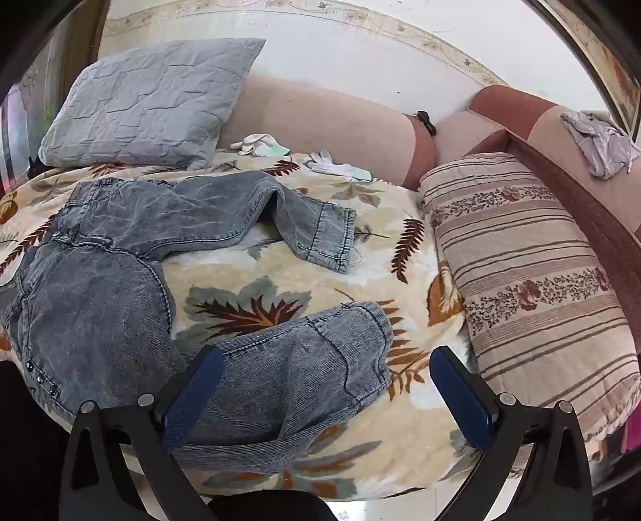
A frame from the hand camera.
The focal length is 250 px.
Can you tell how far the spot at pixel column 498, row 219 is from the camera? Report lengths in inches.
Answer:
15.2 in
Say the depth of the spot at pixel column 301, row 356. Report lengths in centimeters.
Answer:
21.7 cm
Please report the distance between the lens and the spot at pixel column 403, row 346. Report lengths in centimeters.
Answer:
29.6 cm
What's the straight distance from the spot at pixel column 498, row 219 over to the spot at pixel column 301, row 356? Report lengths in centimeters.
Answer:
43.7 cm
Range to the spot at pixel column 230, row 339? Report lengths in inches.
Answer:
9.5 in
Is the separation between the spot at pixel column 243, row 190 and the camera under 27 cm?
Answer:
No
